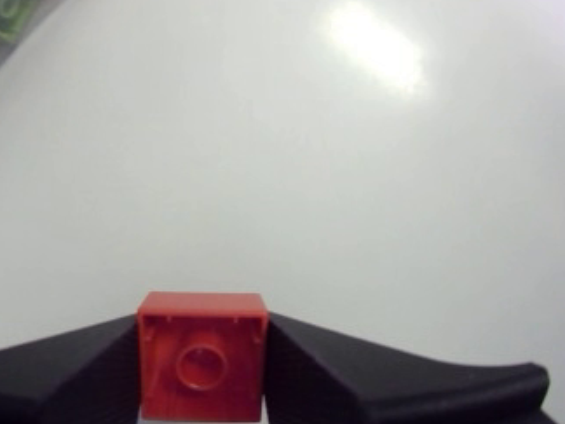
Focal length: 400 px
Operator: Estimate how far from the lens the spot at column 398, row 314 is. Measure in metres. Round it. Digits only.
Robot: 0.17
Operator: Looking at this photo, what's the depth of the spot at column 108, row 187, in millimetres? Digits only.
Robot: 154
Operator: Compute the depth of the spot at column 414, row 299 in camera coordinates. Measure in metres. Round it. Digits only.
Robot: 0.17
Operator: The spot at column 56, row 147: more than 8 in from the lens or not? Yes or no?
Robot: No.
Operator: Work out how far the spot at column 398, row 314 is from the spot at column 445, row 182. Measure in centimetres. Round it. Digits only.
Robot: 6
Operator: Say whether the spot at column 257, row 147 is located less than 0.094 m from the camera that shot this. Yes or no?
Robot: No.
